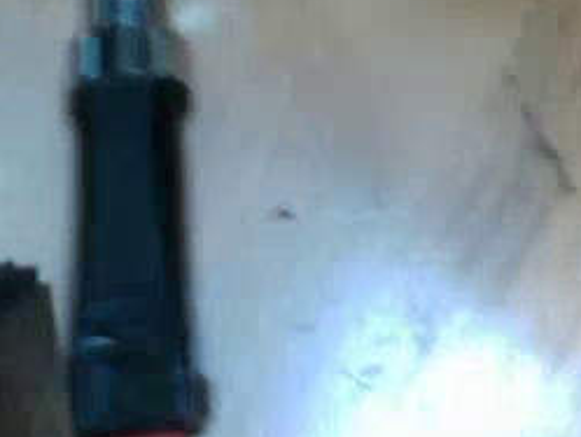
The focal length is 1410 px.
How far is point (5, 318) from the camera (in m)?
0.103
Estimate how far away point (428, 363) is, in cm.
29.9
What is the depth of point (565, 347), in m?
0.304
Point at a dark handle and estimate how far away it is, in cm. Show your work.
Location: (131, 379)
Endpoints: (137, 78), (137, 433)
Size in pixels = 433 - 78 = 355 px
Actual size: about 7.0 cm
Depth = focal length * actual size / size in pixels = 1410 * 7.0 / 355 = 27.8 cm
